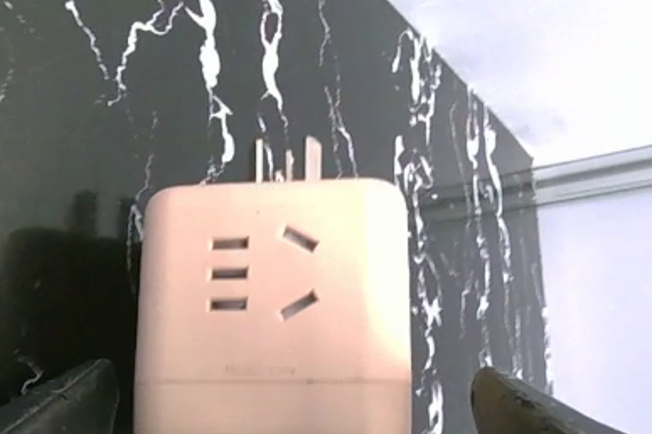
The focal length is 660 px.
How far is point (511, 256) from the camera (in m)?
0.472
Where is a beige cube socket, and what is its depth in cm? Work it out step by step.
Position in the image: (275, 317)
Edge pixels: (140, 302), (408, 302)
Span in pixels = 408 − 140 = 268 px
True span ≈ 5.4 cm
Depth = focal length × true span ÷ span in pixels = 660 × 5.4 ÷ 268 = 13.3 cm
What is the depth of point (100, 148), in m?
0.162
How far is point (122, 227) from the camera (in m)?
0.165
